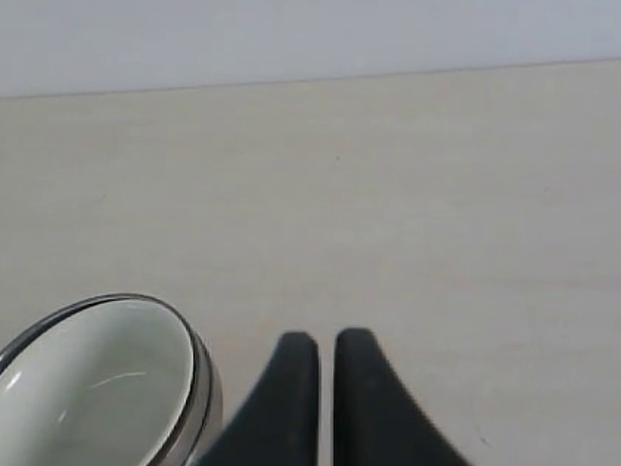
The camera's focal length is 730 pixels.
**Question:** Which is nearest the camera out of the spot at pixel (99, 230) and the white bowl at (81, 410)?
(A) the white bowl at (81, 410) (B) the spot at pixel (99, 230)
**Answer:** A

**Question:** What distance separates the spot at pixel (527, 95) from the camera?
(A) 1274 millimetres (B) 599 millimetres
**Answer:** B

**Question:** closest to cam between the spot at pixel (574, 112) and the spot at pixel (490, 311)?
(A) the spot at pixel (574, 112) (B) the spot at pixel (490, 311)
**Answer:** B

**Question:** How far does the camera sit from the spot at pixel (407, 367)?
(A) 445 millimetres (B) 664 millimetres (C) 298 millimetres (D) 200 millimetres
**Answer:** A

